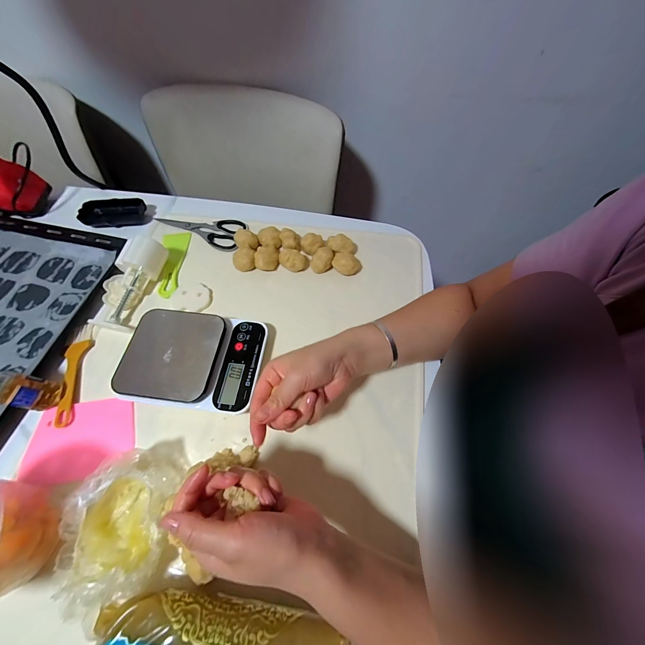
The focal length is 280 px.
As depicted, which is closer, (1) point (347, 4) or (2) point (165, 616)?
(2) point (165, 616)

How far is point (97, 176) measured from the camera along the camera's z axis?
26.23 inches

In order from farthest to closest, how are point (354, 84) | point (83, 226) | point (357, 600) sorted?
point (354, 84) → point (83, 226) → point (357, 600)

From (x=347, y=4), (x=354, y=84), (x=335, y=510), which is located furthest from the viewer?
(x=354, y=84)

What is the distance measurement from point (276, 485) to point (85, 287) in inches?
17.81

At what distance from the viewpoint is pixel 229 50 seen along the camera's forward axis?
1.991 ft

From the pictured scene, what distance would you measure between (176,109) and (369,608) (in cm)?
77.7

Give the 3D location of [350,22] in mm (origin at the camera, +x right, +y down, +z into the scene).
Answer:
(42, -456, 433)

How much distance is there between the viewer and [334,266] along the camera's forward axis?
0.455m

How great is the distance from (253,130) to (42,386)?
0.536 meters

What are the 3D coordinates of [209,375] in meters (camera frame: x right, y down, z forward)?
(-0.147, 0.068, 0.370)

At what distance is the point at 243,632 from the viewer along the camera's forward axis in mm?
244

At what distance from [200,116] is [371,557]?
72.9cm

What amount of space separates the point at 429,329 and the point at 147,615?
39.4cm

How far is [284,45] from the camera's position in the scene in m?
0.554

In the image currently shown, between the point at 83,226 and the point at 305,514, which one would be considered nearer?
the point at 305,514

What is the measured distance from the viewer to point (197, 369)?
0.362 m

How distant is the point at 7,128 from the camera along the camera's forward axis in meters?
0.636

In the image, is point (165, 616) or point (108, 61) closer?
point (165, 616)

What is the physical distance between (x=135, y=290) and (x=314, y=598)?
444 mm

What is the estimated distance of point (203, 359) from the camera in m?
0.370

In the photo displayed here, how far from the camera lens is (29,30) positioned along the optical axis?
0.640 metres

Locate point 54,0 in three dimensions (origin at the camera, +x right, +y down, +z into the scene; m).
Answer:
(-0.557, -0.669, 0.591)
